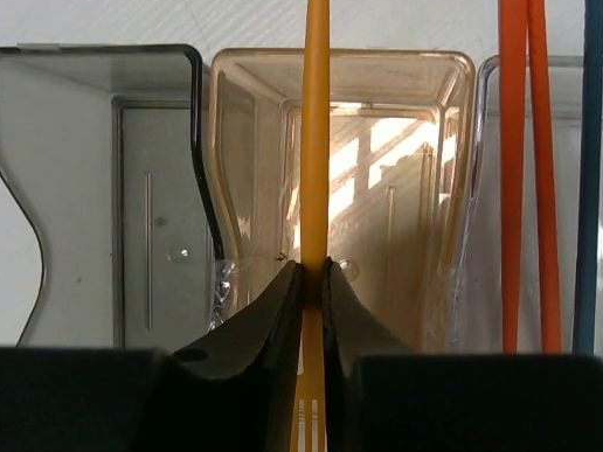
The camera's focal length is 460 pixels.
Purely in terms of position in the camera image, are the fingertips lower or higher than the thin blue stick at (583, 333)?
higher
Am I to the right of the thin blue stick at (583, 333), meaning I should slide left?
no
